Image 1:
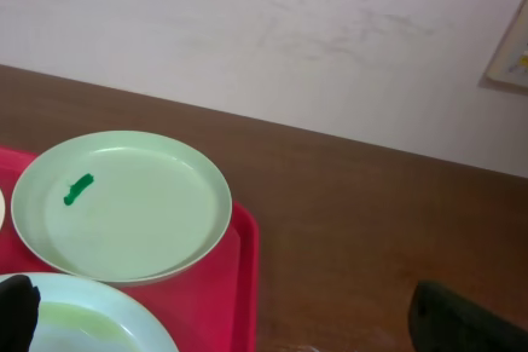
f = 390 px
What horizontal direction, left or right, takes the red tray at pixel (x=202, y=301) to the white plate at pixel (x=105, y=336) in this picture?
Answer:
left
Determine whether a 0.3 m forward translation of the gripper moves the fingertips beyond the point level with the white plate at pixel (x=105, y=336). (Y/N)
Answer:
Y
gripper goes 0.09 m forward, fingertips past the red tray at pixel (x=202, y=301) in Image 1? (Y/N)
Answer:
N
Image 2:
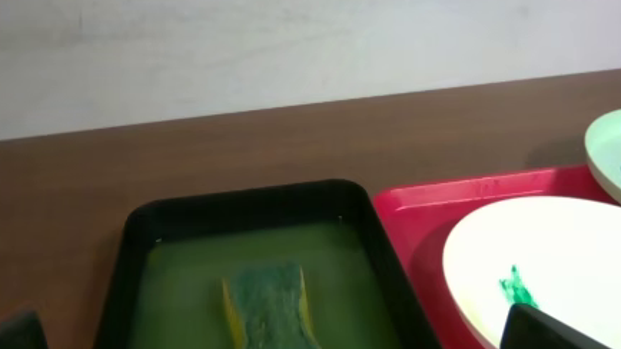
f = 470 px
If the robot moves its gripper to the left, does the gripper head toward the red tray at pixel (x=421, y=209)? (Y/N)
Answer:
N
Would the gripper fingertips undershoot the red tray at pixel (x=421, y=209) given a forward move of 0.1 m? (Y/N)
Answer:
Y
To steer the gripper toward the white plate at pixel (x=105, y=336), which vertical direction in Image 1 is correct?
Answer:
down
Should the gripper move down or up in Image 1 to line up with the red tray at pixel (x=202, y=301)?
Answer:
down
